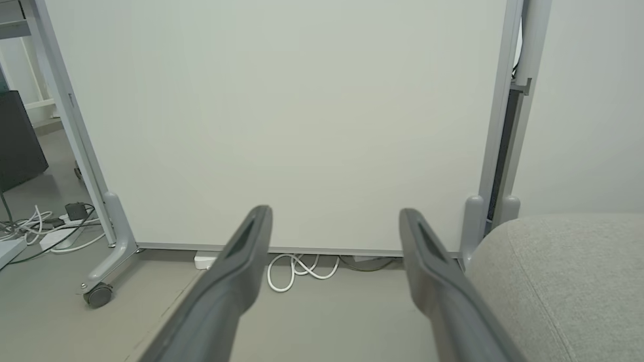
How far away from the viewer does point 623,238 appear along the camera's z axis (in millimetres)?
347

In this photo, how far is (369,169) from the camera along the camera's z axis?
74.4 centimetres

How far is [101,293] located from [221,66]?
25.60 inches

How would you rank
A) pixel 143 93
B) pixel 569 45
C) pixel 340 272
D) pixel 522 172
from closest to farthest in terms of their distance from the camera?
pixel 569 45 < pixel 522 172 < pixel 143 93 < pixel 340 272

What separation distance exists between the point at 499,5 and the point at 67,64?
94.0cm

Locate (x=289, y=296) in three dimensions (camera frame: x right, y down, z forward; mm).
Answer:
(-85, 300, 809)

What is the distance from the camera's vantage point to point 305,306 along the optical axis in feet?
2.543

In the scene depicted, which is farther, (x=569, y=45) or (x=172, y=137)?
(x=172, y=137)

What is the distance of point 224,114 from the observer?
0.750 meters

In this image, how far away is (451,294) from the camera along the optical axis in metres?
0.071

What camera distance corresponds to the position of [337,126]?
716 millimetres

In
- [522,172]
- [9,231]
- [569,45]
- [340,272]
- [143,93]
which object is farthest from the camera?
[9,231]

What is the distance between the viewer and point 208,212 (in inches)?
34.29

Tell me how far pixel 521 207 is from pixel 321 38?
0.590 m

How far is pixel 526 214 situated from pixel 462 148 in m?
0.236

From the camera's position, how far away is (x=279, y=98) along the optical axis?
715 mm

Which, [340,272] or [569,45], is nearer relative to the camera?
[569,45]

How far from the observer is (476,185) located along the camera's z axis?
0.718m

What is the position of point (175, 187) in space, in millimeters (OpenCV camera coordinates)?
(-386, 19, 855)

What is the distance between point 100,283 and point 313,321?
57.1 cm

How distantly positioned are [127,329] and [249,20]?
2.456ft

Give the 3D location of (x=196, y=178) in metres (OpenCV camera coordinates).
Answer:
(-0.320, -0.006, 0.832)

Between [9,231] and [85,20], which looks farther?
[9,231]
